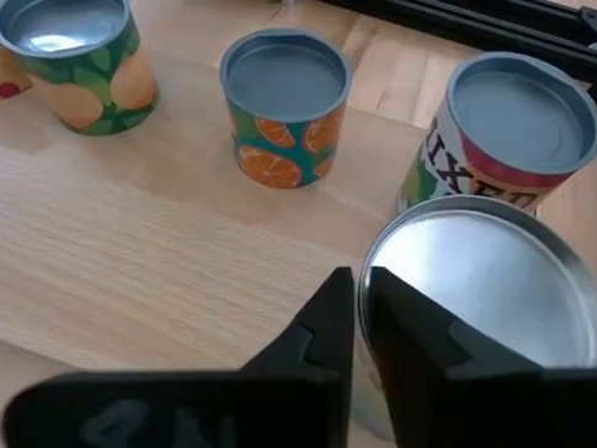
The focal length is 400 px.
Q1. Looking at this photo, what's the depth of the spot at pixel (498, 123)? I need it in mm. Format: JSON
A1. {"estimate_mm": 160}

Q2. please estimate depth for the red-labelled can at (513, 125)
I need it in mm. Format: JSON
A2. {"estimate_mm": 162}

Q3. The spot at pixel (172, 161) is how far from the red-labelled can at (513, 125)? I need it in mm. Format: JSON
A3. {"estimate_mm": 180}

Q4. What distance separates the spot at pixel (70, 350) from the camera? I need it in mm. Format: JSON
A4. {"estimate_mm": 189}

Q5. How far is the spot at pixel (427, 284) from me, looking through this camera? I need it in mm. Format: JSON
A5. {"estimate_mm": 109}

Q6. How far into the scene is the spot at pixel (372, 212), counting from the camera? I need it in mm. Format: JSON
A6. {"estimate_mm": 228}

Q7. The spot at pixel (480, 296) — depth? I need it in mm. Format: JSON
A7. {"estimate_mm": 108}

